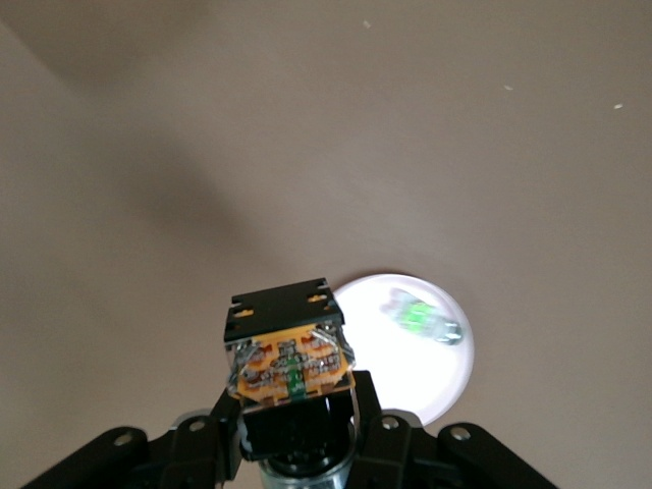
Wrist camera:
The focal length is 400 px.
Question: Find the distance between the orange switch @ (290, 354) and the camera.
Answer: Its depth is about 0.121 m.

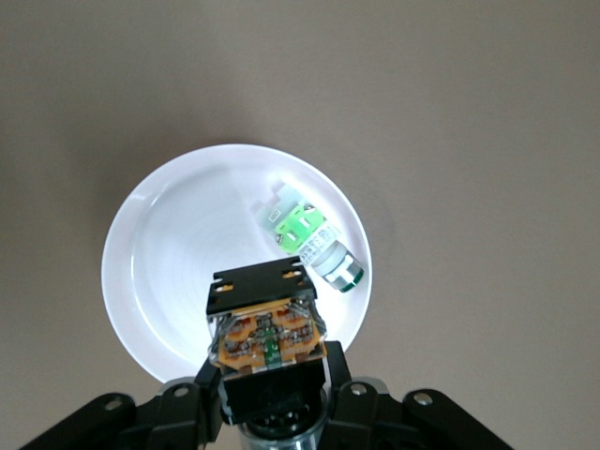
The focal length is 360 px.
Question: Find the distance between the plate @ (159, 272) and the camera.
Answer: Its depth is about 0.258 m.

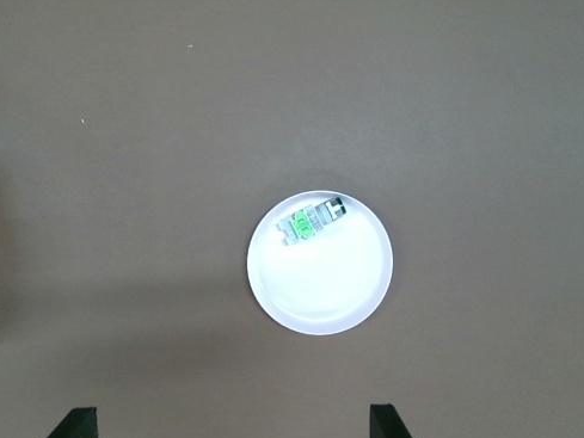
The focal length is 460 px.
Question: Find the distance between the pink plate @ (320, 260) and the camera.
Answer: Its depth is about 0.601 m.

